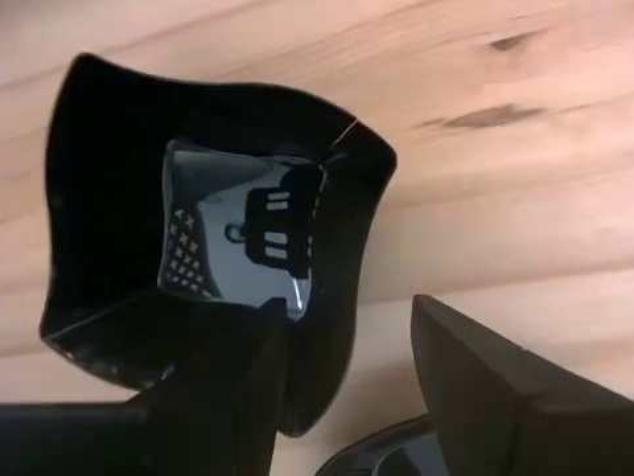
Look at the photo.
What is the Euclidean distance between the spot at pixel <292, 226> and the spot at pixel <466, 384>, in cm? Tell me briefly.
Estimated: 7.6 centimetres.
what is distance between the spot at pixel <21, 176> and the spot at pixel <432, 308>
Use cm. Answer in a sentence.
I'd say 14.7 centimetres.
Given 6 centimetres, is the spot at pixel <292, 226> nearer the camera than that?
Nope.
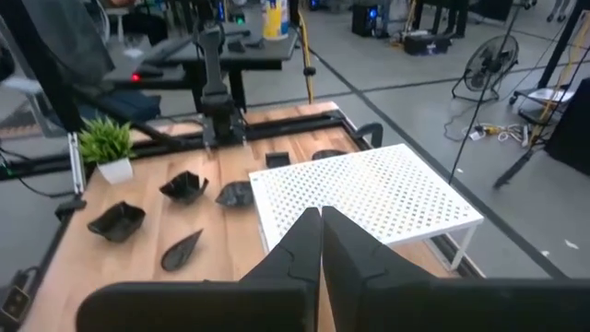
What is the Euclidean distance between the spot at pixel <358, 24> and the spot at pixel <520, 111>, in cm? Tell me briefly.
Estimated: 305.6 centimetres.
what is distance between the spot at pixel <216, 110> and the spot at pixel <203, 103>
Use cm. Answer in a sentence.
I'd say 3.7 centimetres.
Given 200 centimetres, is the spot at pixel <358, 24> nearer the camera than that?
Nope.
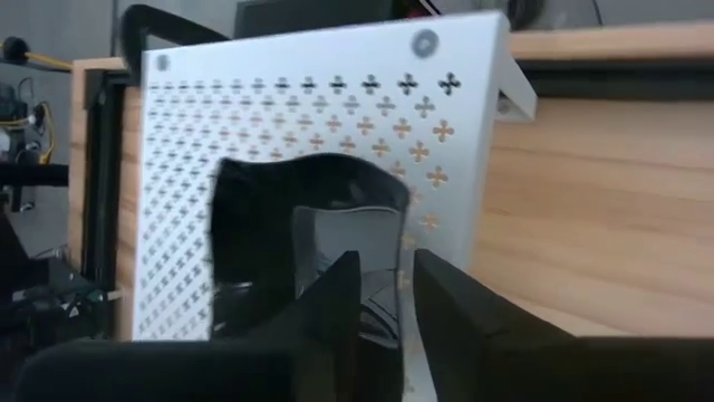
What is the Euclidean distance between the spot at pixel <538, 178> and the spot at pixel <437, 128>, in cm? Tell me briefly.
Estimated: 13.7 centimetres.
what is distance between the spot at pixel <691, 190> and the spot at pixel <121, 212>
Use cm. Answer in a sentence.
I'd say 62.2 centimetres.
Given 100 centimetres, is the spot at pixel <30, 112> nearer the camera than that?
Nope.
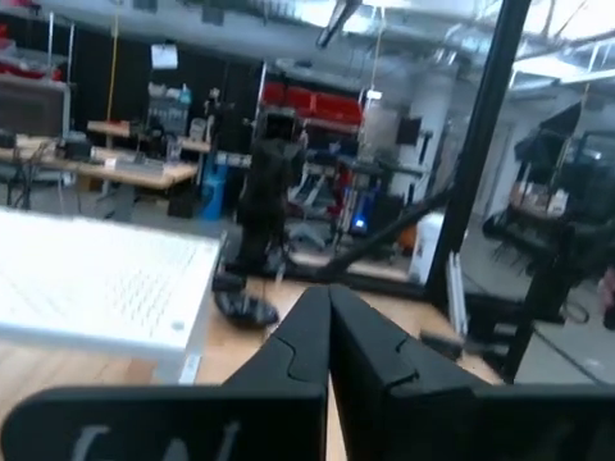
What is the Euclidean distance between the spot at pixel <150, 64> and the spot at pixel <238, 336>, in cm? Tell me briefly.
Estimated: 451.4 centimetres.
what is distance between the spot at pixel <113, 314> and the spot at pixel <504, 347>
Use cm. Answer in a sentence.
I'd say 81.4 centimetres.
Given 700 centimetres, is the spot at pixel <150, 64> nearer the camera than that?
Yep.
